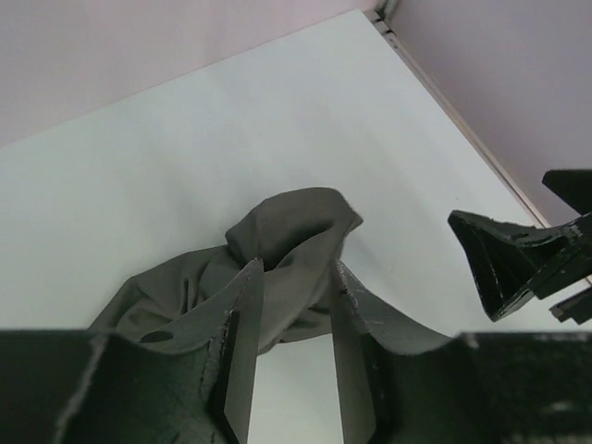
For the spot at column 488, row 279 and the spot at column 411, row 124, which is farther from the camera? spot at column 411, row 124
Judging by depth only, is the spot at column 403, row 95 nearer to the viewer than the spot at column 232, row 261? No
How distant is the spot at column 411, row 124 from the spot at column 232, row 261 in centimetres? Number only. 36.9
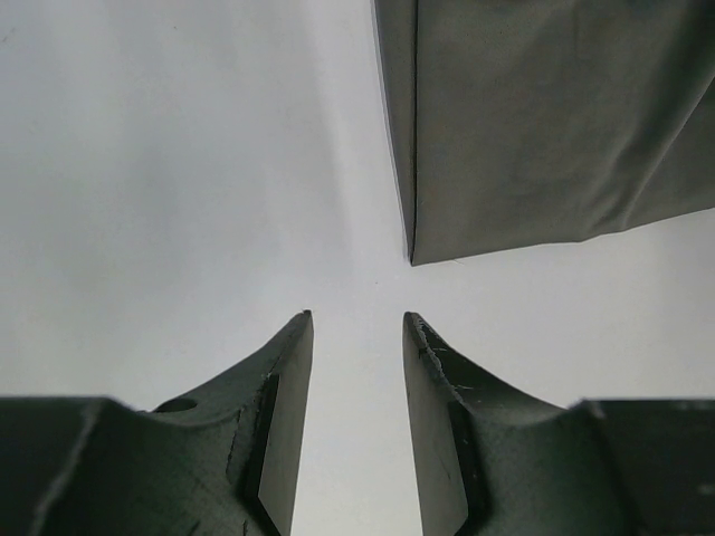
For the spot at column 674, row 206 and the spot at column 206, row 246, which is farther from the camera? spot at column 674, row 206
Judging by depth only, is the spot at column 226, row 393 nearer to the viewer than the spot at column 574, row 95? Yes
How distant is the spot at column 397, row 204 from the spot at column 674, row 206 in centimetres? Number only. 17.6
